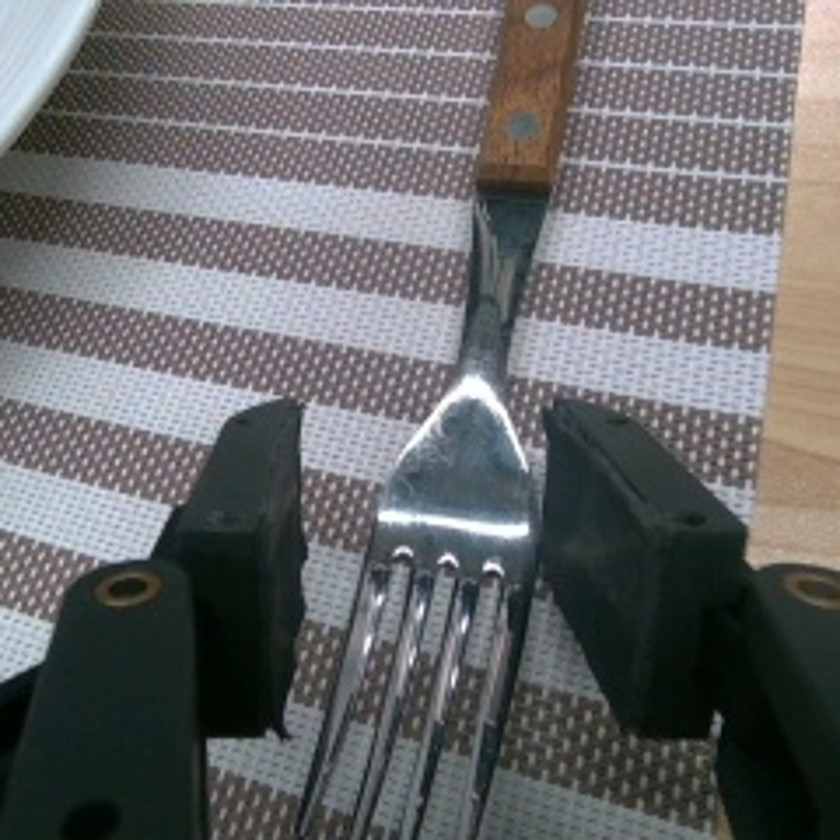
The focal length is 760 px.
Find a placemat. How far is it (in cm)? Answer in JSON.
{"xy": [194, 264], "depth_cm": 14.5}
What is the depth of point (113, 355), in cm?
13.9
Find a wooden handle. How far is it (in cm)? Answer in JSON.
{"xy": [533, 75], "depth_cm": 13.7}
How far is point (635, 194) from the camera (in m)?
0.13
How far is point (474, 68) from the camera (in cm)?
15.4
